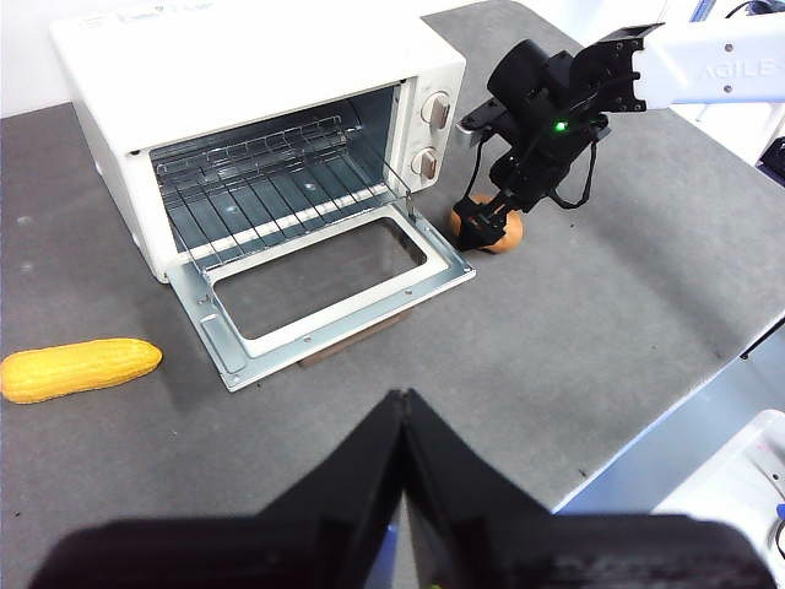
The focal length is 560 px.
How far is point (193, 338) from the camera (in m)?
0.578
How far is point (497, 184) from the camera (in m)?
0.637
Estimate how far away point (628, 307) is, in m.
0.684
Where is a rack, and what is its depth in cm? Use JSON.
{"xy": [249, 195], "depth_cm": 66.6}
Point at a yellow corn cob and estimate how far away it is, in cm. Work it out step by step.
Pixel: (37, 374)
Edge pixels: (77, 344), (83, 389)
Size in pixels = √((83 - 77)² + (389 - 344)²) = 45 px
Physical size ≈ 4.1 cm
Distance from the camera = focal length · physical size / size in pixels = 560 · 4.1 / 45 = 51.0 cm
